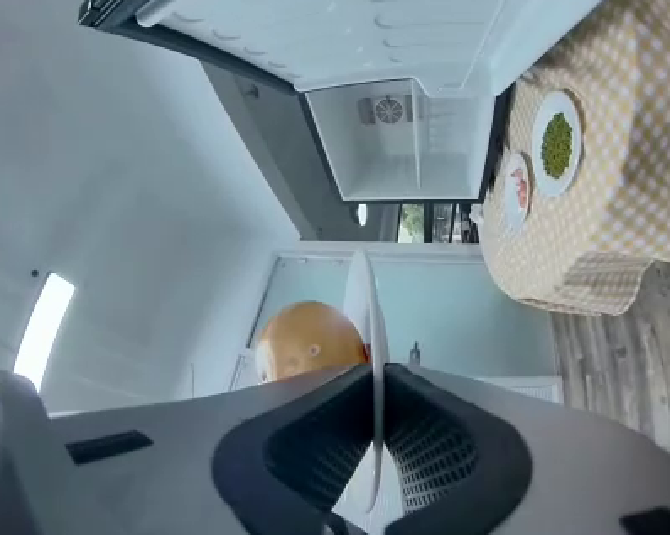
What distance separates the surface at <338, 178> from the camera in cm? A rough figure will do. 73 cm
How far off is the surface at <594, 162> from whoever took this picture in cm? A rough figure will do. 18 cm
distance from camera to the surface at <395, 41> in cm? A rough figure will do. 26 cm
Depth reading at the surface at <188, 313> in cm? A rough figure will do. 249 cm
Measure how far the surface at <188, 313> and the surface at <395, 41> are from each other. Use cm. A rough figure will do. 283 cm
